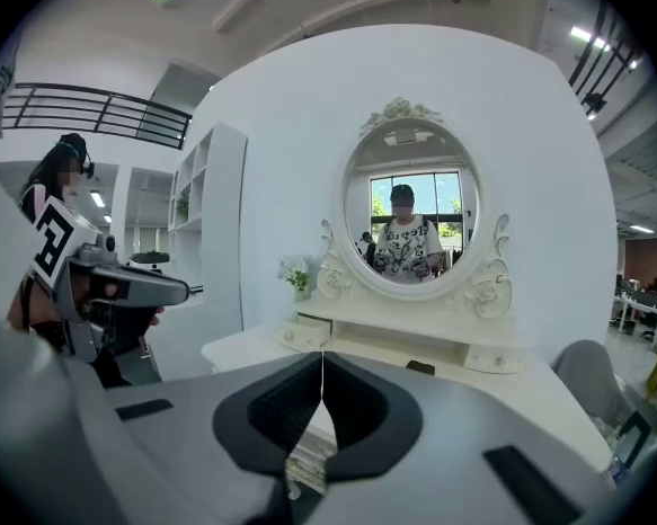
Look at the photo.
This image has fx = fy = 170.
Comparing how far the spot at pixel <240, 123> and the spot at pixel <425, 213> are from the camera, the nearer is the spot at pixel <425, 213>.
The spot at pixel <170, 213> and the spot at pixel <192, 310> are 46 inches apart.
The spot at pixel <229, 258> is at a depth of 39 inches.
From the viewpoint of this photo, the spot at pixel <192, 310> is 30 inches away.
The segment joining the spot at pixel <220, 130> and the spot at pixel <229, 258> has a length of 34 inches.
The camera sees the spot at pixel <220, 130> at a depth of 32 inches.
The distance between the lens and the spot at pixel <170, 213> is 49 inches.
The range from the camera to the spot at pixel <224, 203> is 37 inches.
